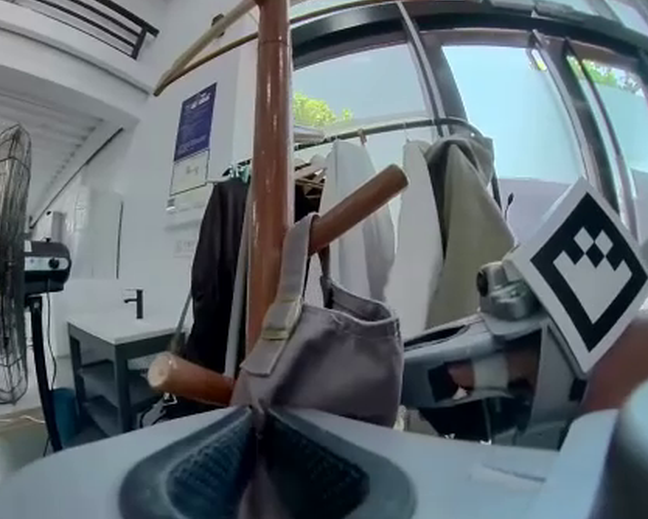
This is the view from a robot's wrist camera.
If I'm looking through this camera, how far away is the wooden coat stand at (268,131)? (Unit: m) 0.169 metres, roughly.
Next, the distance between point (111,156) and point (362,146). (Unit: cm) Close to 210.1 centimetres.
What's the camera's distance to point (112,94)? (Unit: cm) Close to 110.0 centimetres.
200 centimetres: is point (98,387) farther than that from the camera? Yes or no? no
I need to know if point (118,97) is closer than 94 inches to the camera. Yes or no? yes
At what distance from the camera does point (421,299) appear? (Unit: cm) I'd estimate 44.3 centimetres.
